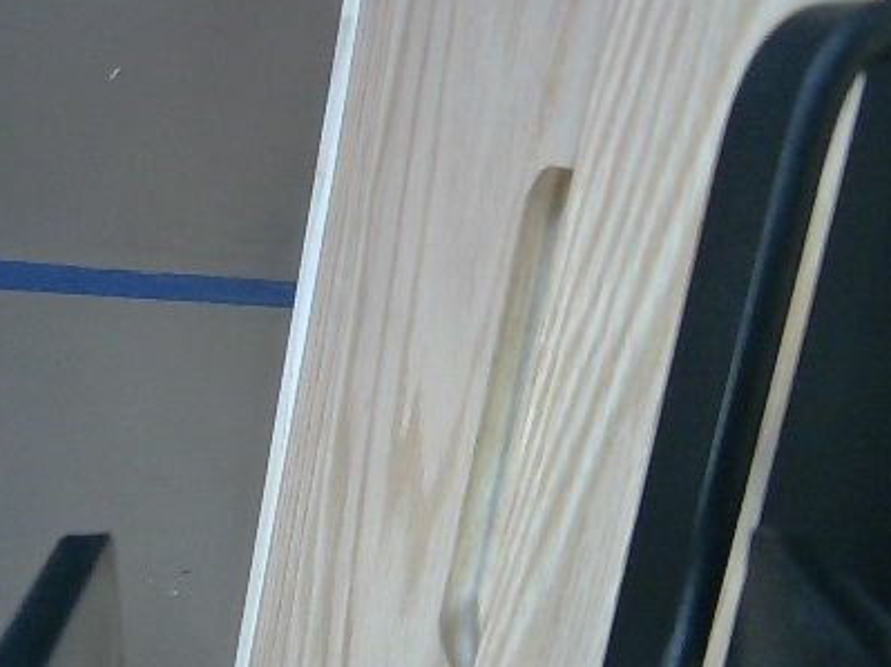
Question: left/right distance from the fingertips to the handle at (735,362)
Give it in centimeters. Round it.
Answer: 4 cm right

